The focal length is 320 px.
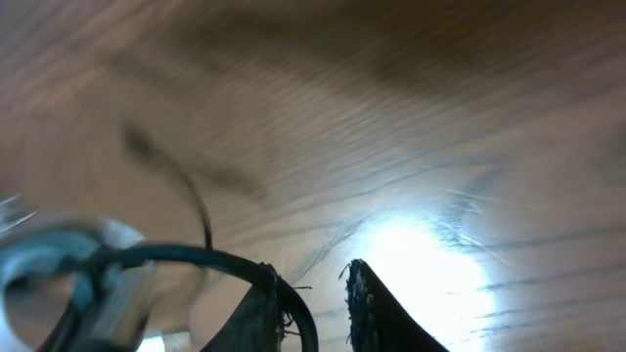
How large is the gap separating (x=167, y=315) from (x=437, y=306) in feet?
0.741

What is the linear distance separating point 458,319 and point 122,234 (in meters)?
0.269

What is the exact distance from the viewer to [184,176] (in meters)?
0.239

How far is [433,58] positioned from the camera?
169 millimetres

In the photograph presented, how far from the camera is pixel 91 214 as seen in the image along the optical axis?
280 millimetres

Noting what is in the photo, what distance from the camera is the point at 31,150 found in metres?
0.284

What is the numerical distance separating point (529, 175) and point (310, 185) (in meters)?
0.124

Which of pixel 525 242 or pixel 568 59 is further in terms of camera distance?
pixel 525 242

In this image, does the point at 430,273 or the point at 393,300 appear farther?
the point at 430,273

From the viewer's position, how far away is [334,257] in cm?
21.6

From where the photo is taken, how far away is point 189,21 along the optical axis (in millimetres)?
208

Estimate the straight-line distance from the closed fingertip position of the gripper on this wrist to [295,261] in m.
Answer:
0.134

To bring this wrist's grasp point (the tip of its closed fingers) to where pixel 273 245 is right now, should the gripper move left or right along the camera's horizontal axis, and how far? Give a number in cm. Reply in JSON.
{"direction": "left", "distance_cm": 2.6}

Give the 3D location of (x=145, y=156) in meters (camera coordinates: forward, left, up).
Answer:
(0.246, 0.128, 0.014)

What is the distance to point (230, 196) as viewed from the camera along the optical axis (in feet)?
0.756

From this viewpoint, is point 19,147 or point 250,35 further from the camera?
point 19,147

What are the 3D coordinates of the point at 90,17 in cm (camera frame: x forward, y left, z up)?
(23.1, 16.2, 11.6)

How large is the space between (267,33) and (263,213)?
0.389ft

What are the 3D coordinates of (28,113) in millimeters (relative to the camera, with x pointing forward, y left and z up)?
(275, 246, 53)

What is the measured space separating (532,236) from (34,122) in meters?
0.386

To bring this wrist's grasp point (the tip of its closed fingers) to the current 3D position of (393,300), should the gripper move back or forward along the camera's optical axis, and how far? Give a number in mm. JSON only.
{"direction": "back", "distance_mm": 26}

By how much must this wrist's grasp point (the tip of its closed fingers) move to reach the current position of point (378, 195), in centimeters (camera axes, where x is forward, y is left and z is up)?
(10.2, -4.2, 2.2)

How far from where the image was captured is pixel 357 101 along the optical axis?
18.7cm

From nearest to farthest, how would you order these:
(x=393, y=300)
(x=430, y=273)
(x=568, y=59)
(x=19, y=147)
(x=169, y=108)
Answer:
(x=393, y=300), (x=568, y=59), (x=430, y=273), (x=169, y=108), (x=19, y=147)

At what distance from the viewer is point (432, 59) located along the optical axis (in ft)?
0.556

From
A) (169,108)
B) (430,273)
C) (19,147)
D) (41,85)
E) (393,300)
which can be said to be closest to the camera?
(393,300)

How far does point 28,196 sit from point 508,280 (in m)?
0.404
